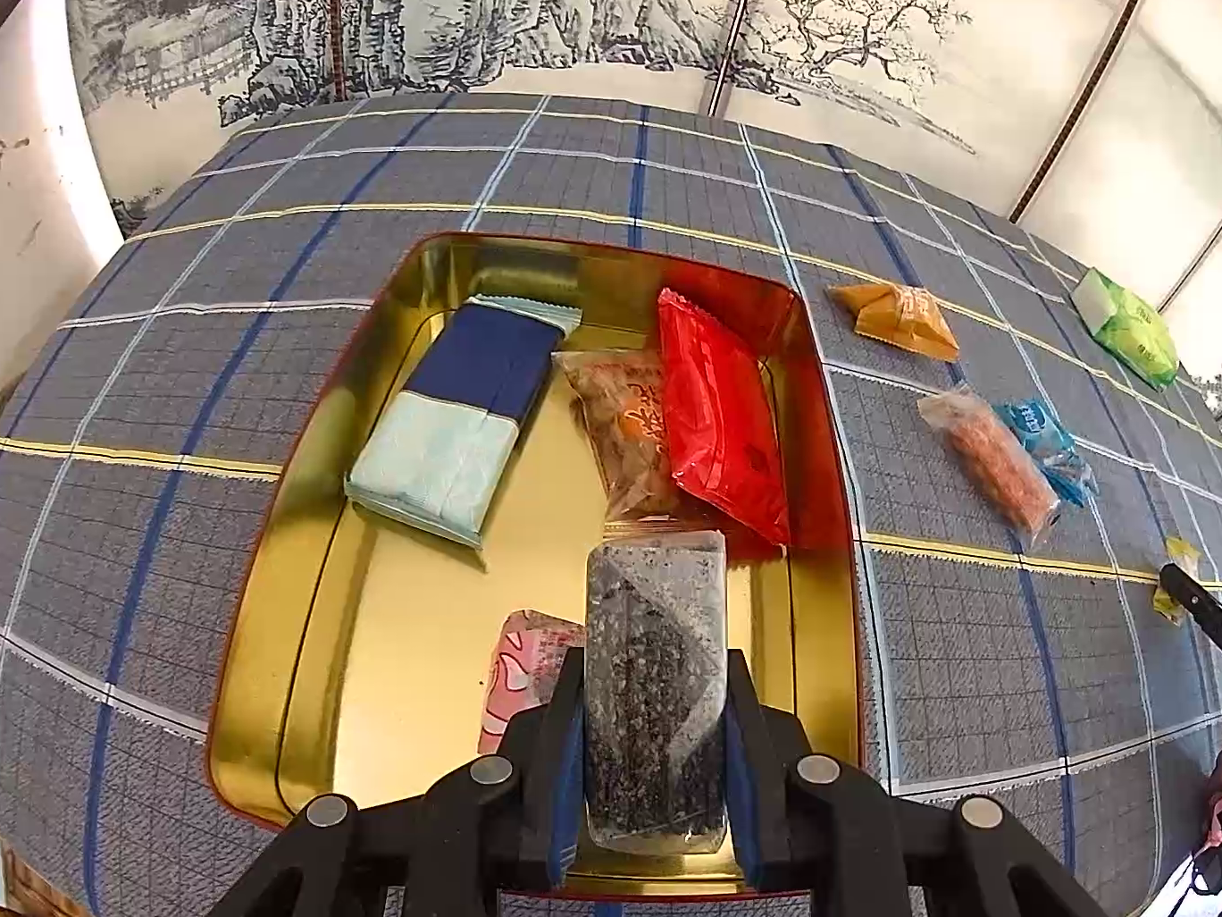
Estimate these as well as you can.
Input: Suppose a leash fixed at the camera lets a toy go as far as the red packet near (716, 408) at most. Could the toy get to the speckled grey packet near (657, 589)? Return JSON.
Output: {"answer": "yes"}
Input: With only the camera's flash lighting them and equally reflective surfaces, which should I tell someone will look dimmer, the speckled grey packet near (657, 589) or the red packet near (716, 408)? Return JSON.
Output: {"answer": "the red packet"}
